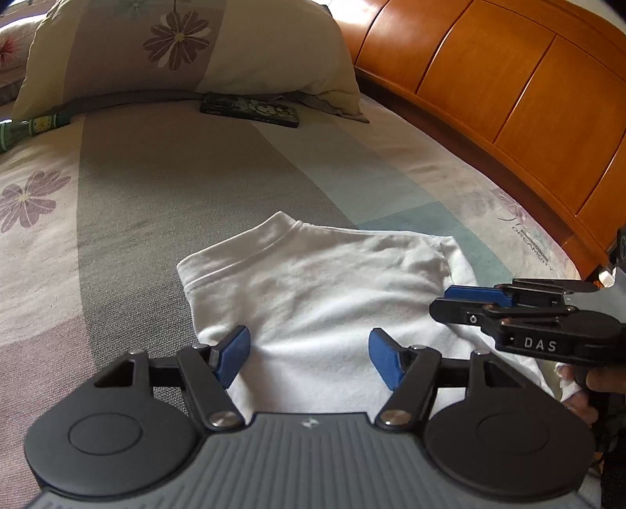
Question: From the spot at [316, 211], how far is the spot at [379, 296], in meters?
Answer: ~0.115 meters

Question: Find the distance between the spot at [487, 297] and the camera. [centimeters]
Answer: ~20.0 centimeters

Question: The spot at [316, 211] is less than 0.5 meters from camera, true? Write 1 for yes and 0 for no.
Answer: 1

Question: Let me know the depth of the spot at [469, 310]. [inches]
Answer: ~7.1 inches

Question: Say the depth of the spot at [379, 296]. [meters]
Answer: ~0.202 meters

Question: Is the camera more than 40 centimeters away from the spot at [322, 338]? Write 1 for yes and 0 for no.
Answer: 0

